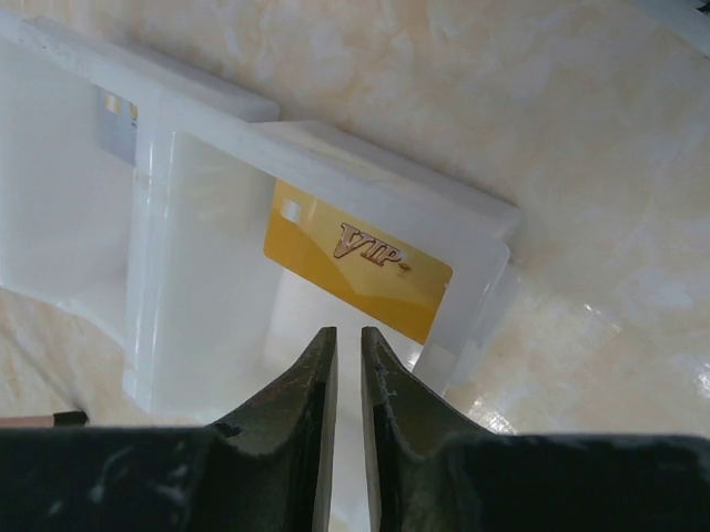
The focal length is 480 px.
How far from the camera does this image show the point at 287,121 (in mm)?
228

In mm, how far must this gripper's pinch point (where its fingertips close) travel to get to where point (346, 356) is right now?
102

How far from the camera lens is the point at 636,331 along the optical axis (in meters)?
0.17

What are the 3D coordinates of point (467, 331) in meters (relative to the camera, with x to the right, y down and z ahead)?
(0.029, 0.017, 0.124)

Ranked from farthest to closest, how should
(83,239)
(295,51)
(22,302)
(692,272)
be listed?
(22,302)
(83,239)
(295,51)
(692,272)

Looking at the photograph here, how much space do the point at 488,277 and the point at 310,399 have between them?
54 millimetres

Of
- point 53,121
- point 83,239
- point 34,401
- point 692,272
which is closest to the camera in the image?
point 692,272

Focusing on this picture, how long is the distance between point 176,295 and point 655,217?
0.18m

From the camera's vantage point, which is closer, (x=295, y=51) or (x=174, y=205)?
(x=174, y=205)

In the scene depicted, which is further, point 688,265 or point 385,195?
point 688,265

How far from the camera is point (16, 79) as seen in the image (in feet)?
0.70

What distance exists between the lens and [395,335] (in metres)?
0.22

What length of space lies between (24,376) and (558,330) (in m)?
0.51

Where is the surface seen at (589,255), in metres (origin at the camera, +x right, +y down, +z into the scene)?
(0.087, -0.004, 0.175)

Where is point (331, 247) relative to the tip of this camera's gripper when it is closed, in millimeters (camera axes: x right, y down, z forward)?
(-8, -29, 47)

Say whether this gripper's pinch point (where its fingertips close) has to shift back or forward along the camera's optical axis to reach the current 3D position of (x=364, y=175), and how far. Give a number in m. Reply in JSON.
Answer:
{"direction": "back", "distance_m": 0.019}

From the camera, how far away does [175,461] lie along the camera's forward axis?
0.03 m

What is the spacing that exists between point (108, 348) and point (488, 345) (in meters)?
0.31

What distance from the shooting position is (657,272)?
164 mm

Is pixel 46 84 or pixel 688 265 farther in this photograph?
pixel 46 84

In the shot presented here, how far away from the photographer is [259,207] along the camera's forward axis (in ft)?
0.67

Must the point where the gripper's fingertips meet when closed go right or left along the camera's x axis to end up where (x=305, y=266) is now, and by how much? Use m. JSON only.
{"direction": "left", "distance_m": 0.019}

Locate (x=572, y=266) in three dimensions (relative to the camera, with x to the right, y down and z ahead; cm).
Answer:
(8.2, 0.0, 17.9)

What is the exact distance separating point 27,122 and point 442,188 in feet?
0.65

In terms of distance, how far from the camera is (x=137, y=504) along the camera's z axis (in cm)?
3.0

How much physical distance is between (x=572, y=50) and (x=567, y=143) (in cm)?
3.1

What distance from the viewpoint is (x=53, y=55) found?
7.12 inches
